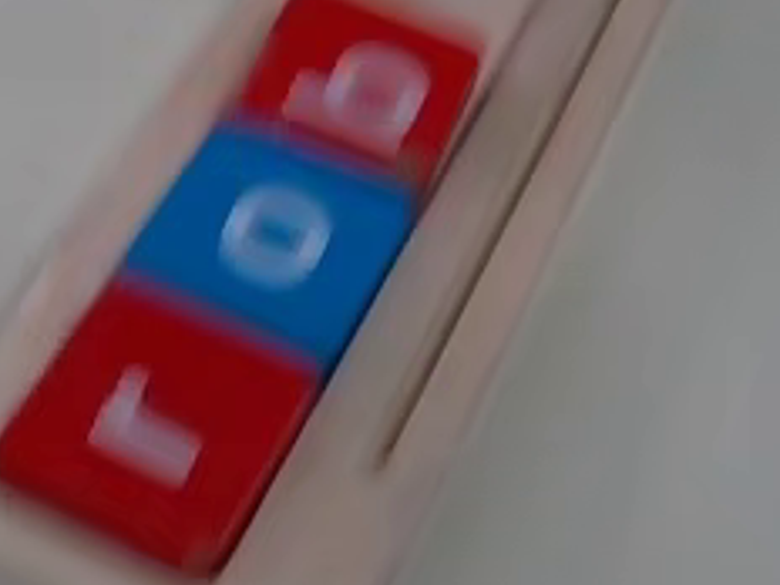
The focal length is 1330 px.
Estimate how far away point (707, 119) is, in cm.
21.2
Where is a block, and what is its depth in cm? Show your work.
Location: (156, 425)
Endpoints: (49, 368), (270, 483)
Size in pixels = √((270 − 49)² + (483 − 368)²) = 249 px
Actual size ≈ 3.2 cm
Distance = focal length × actual size / size in pixels = 1330 × 3.2 / 249 = 17.1 cm
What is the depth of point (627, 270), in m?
0.196
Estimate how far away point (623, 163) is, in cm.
20.6
